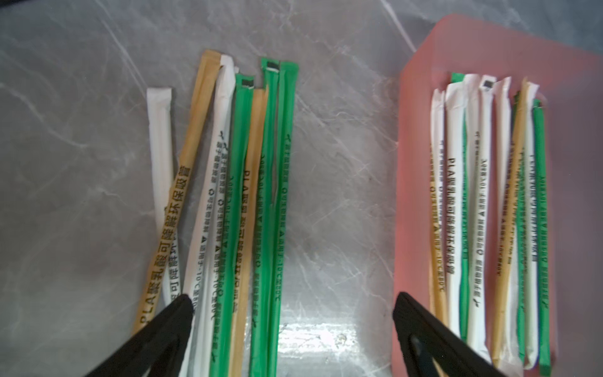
Prompt: What side-to-side motion aligns the claw with the green straw at (290, 68)? In cm, please. Reply in plain English.
Response: Looks like 0.5 centimetres to the left.

Prompt: In the direction the gripper is pointing, how far off is the green straw at (290, 68)? In cm, please. Reply in plain English.
Response: Something like 12.6 centimetres.

Prompt: In its own camera frame, must the tool tip rise or drop to point straight at the green straw at (290, 68)? Reply in plain English.
Response: Up, in its own frame.

